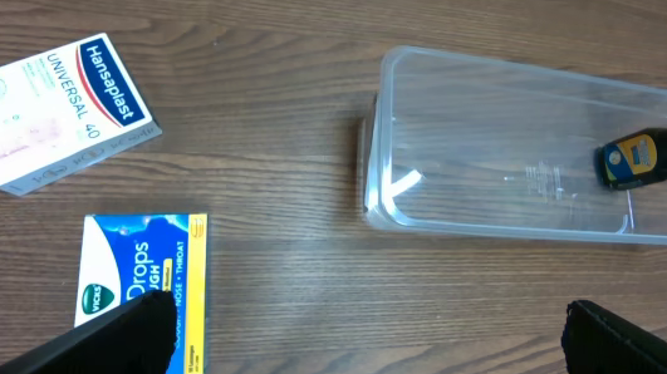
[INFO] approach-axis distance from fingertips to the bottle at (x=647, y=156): 27.1 centimetres.
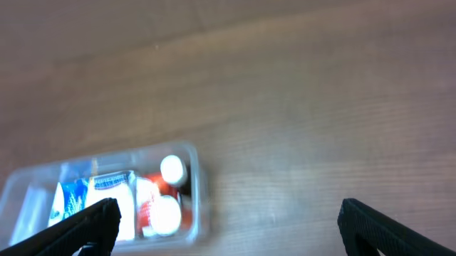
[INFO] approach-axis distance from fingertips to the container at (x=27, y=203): 21.7 centimetres.
